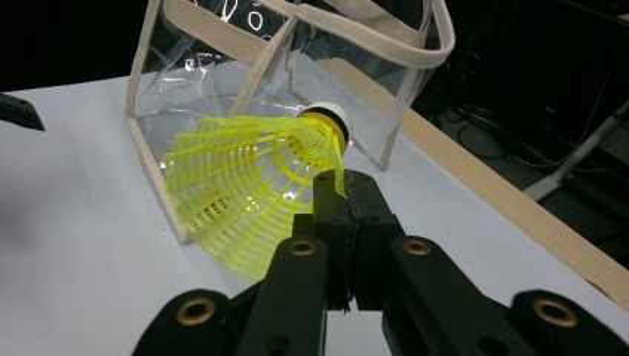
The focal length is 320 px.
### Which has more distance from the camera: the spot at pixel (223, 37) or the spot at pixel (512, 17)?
The spot at pixel (512, 17).

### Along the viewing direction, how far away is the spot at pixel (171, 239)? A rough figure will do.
About 29 centimetres.

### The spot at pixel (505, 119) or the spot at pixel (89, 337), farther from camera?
The spot at pixel (505, 119).

